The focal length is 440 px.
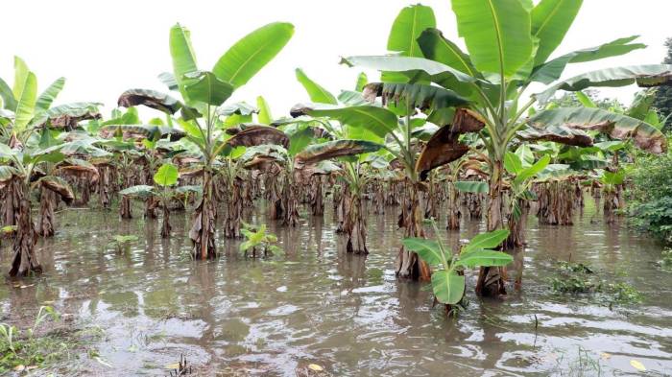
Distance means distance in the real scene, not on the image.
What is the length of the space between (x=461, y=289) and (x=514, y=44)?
2.85m

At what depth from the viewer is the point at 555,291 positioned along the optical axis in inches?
246

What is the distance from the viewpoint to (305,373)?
12.1 ft

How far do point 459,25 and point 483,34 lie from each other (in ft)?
0.97

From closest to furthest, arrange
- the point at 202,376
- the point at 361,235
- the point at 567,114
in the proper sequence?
the point at 202,376, the point at 567,114, the point at 361,235

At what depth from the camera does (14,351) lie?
4074mm

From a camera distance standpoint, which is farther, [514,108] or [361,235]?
[361,235]

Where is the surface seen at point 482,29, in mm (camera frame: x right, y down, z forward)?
(1689, -1838, 5082)

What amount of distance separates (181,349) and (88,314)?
191cm

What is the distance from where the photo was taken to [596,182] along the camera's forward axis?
61.9ft

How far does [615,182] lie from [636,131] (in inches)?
454

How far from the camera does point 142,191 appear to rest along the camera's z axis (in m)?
12.0

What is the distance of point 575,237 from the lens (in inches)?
484

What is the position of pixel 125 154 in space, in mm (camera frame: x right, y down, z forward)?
(-8452, -1348, 17672)

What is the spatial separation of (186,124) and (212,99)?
2.58 meters

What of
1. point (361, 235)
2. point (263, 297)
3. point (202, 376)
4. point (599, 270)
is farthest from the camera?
point (361, 235)

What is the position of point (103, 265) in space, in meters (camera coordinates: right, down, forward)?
(-4.40, 1.45, 8.34)

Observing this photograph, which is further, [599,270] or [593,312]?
[599,270]

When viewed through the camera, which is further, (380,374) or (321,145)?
(321,145)

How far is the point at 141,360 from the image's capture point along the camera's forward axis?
3979 millimetres

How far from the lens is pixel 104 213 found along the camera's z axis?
17234 mm

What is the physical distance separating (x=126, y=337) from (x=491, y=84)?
5076 millimetres

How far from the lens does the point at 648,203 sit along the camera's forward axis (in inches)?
401
